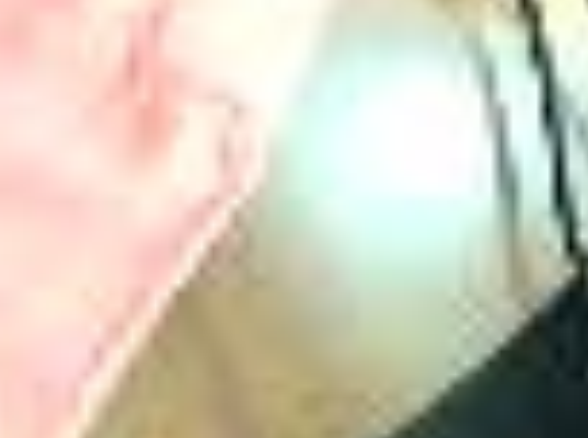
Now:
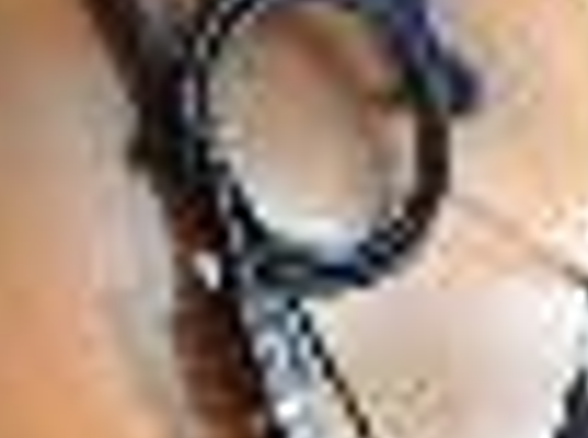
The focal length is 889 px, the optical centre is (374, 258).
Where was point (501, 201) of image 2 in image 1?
out of view
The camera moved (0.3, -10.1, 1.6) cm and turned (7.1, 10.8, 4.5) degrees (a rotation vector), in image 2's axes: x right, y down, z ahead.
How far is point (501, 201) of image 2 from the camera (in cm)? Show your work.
Match in image 1: out of view, so can't triangulate
Depth ≈ 28.1 cm
